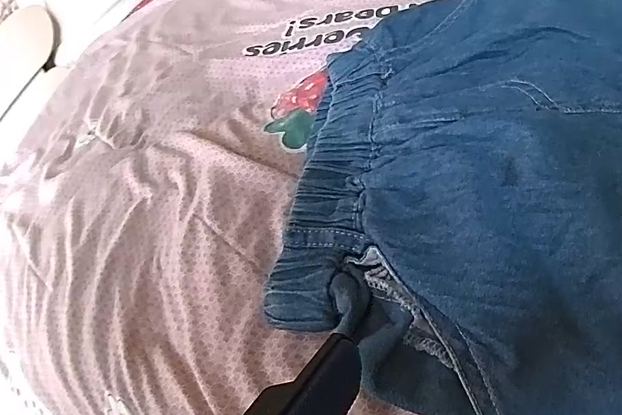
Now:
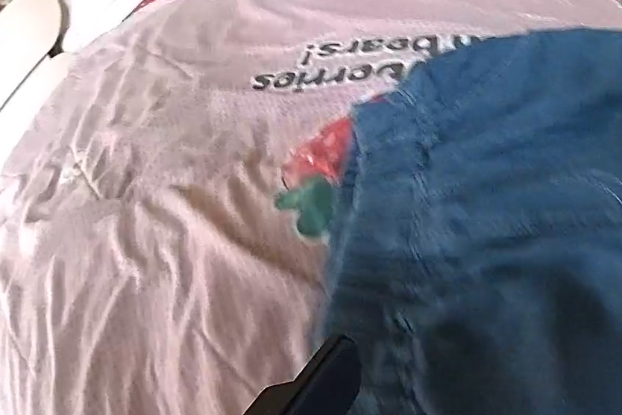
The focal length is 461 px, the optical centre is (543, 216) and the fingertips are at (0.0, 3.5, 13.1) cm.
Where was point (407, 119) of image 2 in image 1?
[370, 60]
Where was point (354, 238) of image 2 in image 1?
[324, 137]
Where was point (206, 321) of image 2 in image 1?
[207, 210]
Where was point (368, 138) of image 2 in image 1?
[339, 77]
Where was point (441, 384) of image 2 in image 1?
[384, 218]
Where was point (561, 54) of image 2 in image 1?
[495, 6]
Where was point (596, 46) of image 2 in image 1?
out of view
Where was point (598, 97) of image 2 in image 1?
[523, 32]
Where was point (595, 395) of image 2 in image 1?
[505, 225]
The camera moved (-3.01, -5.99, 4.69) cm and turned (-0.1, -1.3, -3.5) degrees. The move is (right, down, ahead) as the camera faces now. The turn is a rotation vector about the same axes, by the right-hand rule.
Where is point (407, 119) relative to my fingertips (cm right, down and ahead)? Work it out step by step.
Same point in image 1: (370, 60)
Lens distortion: too large to triangulate
Depth ~ 23.6 cm
Right of the camera ~ -7.3 cm
Down from the camera ~ -5.2 cm
From the fingertips = (right, down, depth) - fingertips = (-7.3, -5.2, 23.6) - (0.0, 3.5, 13.1) = (-7.3, -8.7, 10.5) cm
Between the fingers? no
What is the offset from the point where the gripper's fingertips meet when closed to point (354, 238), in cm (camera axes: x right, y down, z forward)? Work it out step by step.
Same point in image 1: (324, 137)
Lens distortion: too large to triangulate
Depth ~ 18.3 cm
Right of the camera ~ -8.0 cm
Down from the camera ~ 0.9 cm
From the fingertips = (right, down, depth) - fingertips = (-8.0, 0.9, 18.3) - (0.0, 3.5, 13.1) = (-8.0, -2.6, 5.2) cm
Between the fingers? no
